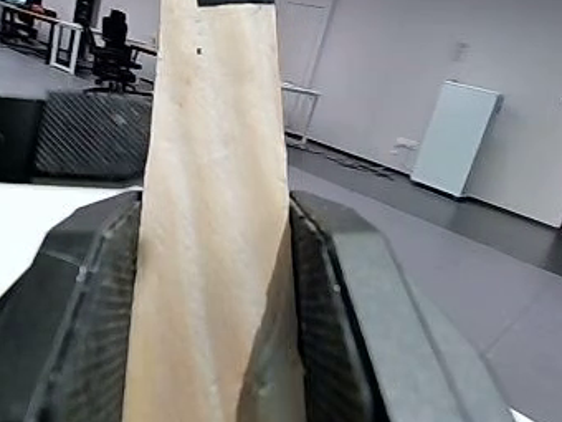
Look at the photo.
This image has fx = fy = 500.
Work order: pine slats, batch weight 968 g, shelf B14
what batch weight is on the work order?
968 g

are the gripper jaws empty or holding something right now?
They're holding something, with a jaw pressed up on each side of it.

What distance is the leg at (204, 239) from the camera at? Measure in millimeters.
90 mm

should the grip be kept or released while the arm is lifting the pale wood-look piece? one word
Kept

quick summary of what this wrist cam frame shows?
A gripper with dark ridged pads holds a flat, pale wood-look piece in an office-like room with a grey floor, desks, a black office chair and a white cabinet-like box by the wall.

